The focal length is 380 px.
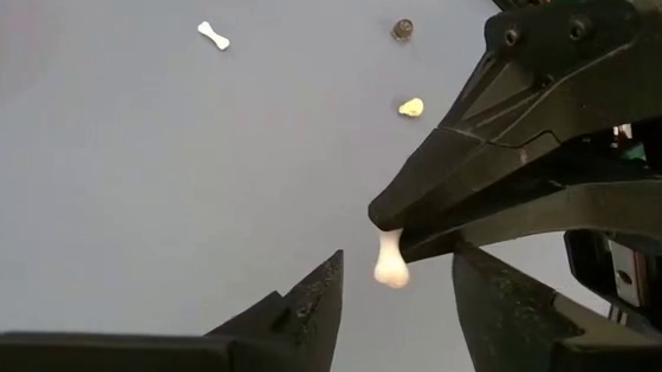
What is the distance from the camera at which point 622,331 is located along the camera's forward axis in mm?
58

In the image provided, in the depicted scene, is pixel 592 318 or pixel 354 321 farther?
pixel 354 321

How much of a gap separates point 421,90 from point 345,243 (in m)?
0.180

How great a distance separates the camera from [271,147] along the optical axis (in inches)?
11.37

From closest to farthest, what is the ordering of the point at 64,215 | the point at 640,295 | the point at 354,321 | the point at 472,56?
1. the point at 640,295
2. the point at 64,215
3. the point at 354,321
4. the point at 472,56

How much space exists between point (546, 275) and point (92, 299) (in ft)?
1.192

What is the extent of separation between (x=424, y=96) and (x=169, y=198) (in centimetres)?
24.8

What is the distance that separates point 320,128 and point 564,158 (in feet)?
0.706

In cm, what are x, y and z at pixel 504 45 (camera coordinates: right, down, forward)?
(5.5, -4.5, 11.9)

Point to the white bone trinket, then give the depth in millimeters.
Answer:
(390,265), 100 millimeters

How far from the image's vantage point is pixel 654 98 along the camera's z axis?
86mm

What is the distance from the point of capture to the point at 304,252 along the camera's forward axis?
269 mm

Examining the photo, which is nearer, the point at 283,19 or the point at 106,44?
the point at 106,44

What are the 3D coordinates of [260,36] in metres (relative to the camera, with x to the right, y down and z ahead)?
(-0.057, -0.124, 0.321)

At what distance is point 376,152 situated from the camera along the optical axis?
0.324 m

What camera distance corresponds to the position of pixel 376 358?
10.26 inches

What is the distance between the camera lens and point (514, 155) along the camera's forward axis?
97 millimetres

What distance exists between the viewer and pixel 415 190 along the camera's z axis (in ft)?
0.338
